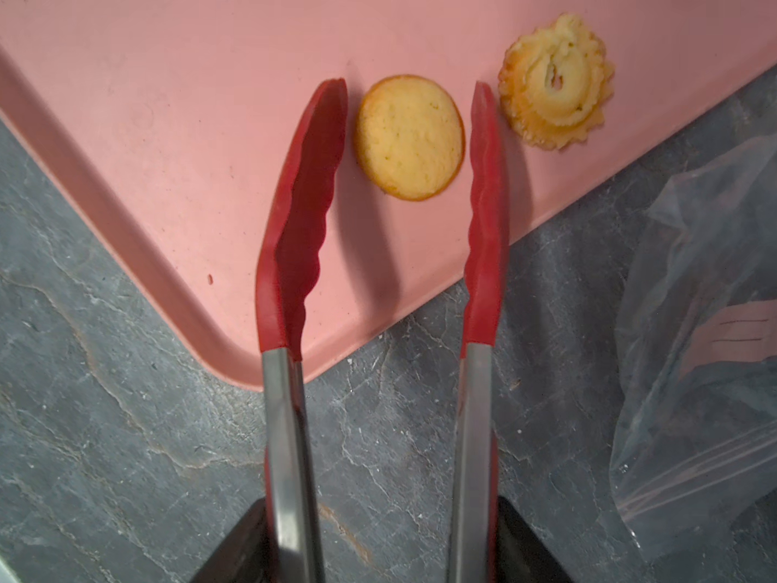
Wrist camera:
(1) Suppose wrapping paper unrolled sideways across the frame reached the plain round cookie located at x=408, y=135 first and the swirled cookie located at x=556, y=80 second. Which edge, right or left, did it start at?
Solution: Left.
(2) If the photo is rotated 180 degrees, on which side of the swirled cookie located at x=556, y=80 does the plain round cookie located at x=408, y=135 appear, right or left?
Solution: Right.
